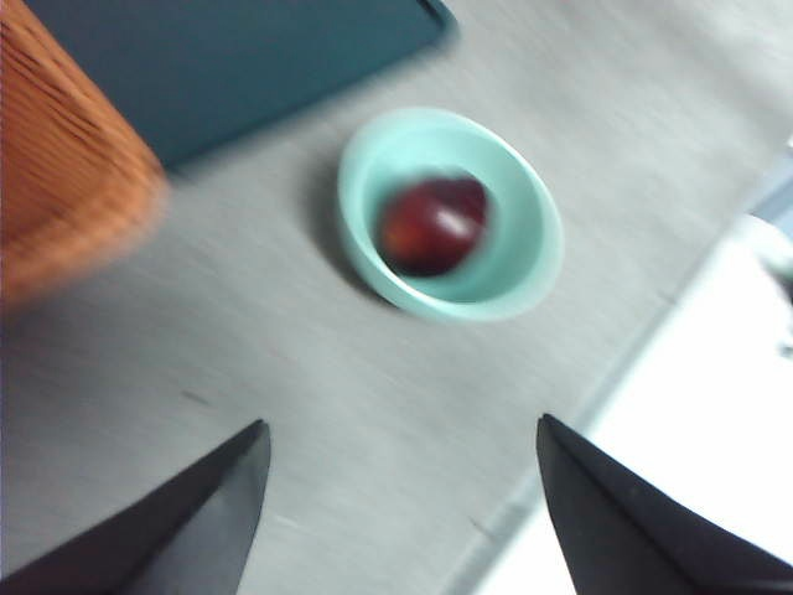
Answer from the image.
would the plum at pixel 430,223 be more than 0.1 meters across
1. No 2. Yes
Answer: 1. No
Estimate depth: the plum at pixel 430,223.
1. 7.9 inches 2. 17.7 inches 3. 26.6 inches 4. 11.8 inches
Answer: 4. 11.8 inches
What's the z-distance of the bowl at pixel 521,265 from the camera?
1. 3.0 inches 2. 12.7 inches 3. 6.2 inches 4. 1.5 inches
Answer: 2. 12.7 inches
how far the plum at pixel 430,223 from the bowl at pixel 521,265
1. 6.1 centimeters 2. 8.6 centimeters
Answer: 1. 6.1 centimeters
